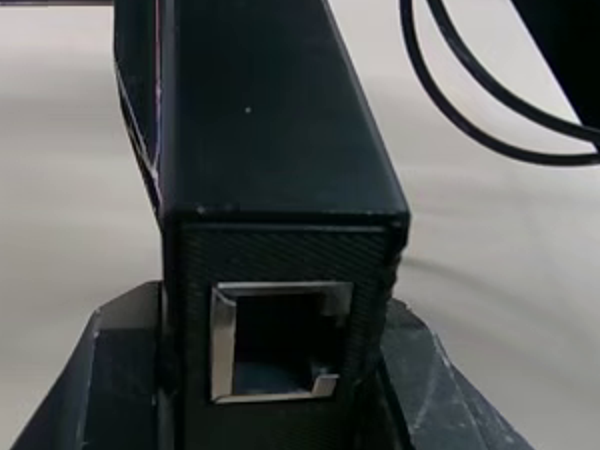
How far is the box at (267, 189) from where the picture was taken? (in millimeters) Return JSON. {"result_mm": 65}
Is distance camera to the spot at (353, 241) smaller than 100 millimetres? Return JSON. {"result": true}
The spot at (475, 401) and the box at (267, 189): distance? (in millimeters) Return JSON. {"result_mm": 27}
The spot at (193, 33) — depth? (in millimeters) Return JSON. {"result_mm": 82}
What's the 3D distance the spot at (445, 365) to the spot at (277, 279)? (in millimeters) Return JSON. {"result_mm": 21}
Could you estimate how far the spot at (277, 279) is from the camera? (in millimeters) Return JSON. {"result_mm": 66}
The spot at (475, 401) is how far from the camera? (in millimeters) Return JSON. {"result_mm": 73}
